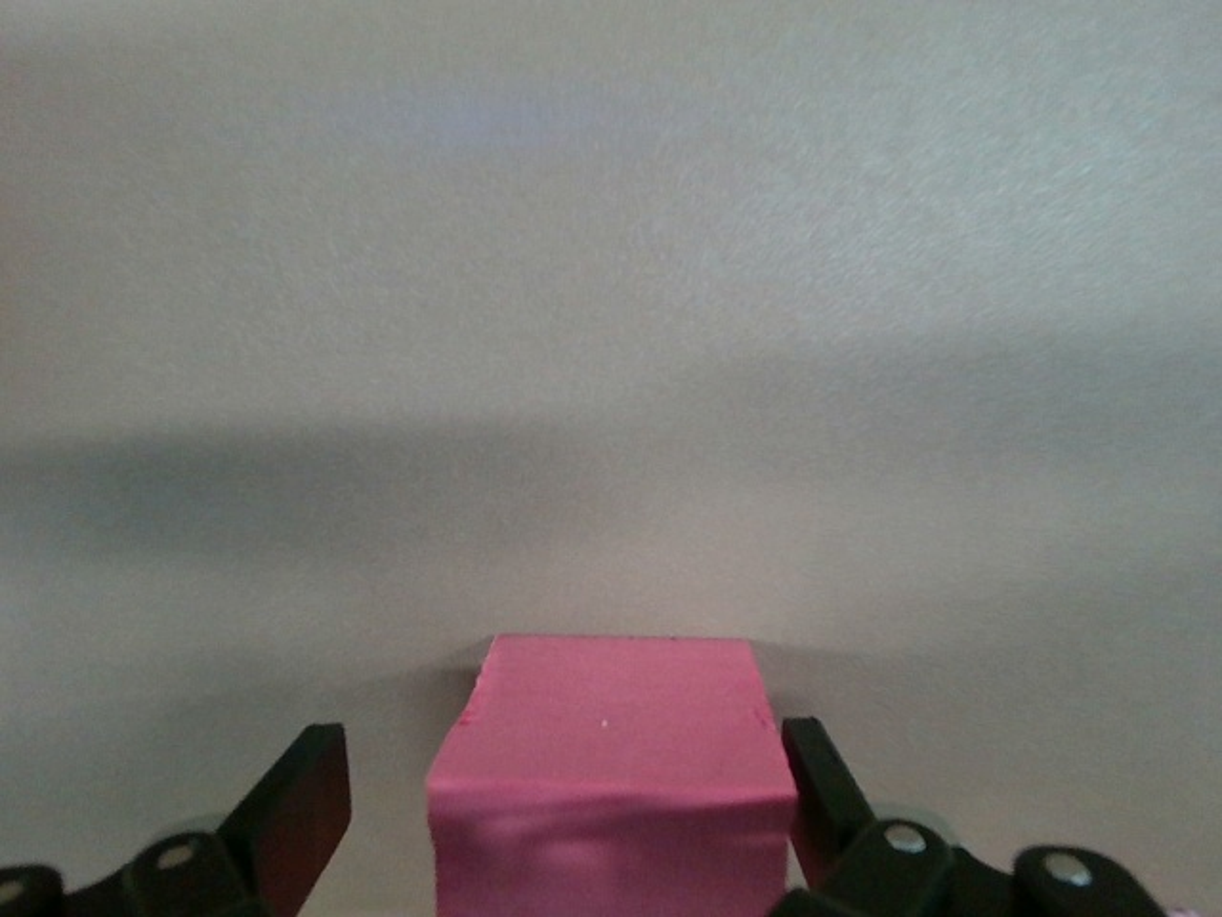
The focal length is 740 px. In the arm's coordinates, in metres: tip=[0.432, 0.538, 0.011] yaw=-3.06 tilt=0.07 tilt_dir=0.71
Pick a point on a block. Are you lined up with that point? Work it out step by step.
Block: at (611, 765)
Where the gripper would land: (567, 730)
Offset right in the image ≈ 0.012 m
Offset up in the image ≈ 0.016 m (as if seen from straight overhead; perspective puts the point's pixel below the landing spot)
Image right, in the arm's axes = (cos(yaw), sin(yaw)) = (cos(-3.06), sin(-3.06)) = (-0.997, -0.082)
Image up, in the arm's axes = (-sin(yaw), cos(yaw)) = (0.082, -0.997)
Move = offset right × image right + offset up × image up = 0.012 × (-0.997, -0.082) + 0.016 × (0.082, -0.997) = (-0.011, -0.017) m
Target = tip + move = (0.432, 0.538) + (-0.011, -0.017) = (0.421, 0.521) m
Distance to move = √((-0.011)² + (-0.017)²) = 0.02025 m
Lined up (within 0.02 m)? 0.02025 ≥ 0.02, so no
